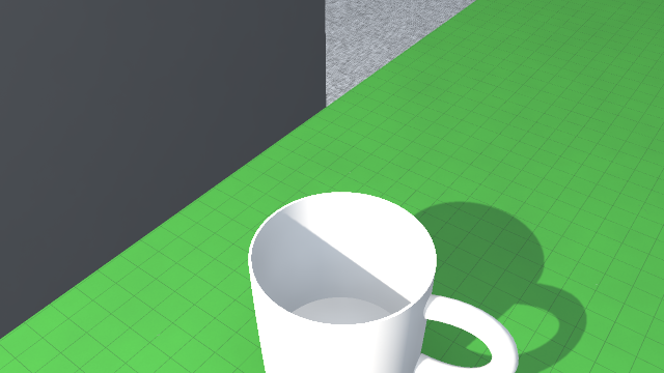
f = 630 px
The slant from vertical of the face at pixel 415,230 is 1°.
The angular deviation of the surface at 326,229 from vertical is 1°.
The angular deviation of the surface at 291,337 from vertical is 1°.
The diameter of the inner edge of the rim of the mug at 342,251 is 7.2 cm.
